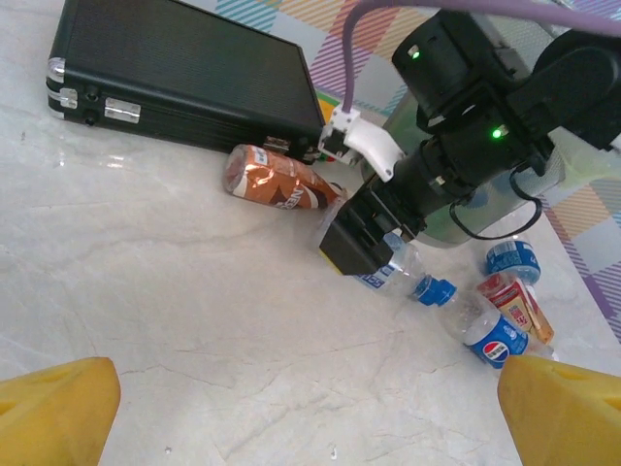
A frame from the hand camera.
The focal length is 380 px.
Query: What left/right and up/down correction puts the black case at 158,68 dead ahead of the jaws, in cm? No need to be exact.
Result: left: 15 centimeters / up: 5 centimeters
Query: Find: distance between gripper tips and the bottle at 469,317. [cm] No need to be exact.
Result: 41 centimeters
Query: Is the blue label at 506,342 on the left or right of the gripper as seen in the photo?
Result: right
Query: find the forward offset of the blue label at 506,342 from the fingertips along the tool axis
[cm] No need to be exact.
Result: 26 centimeters
